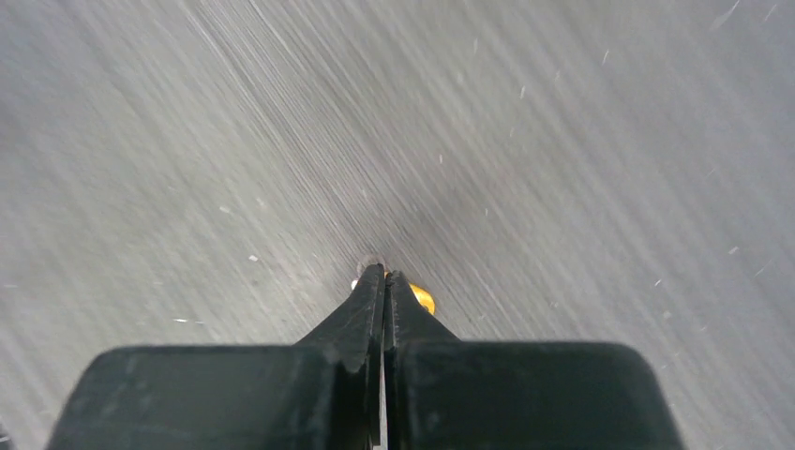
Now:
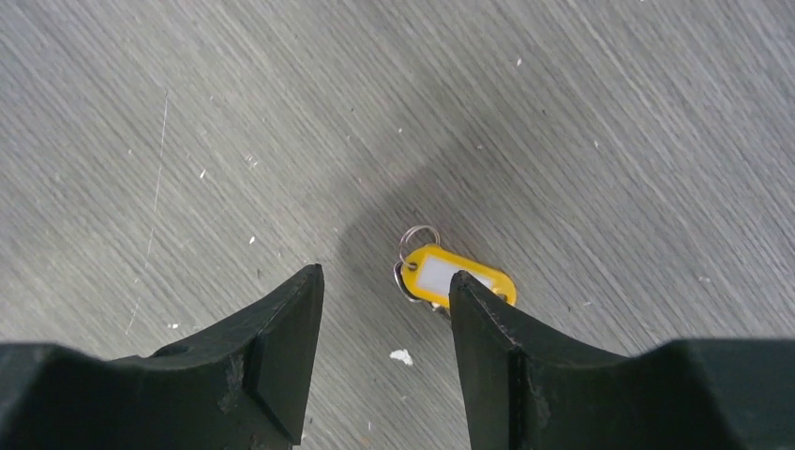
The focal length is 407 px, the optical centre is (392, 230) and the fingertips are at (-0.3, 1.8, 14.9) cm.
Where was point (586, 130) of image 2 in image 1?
[481, 204]
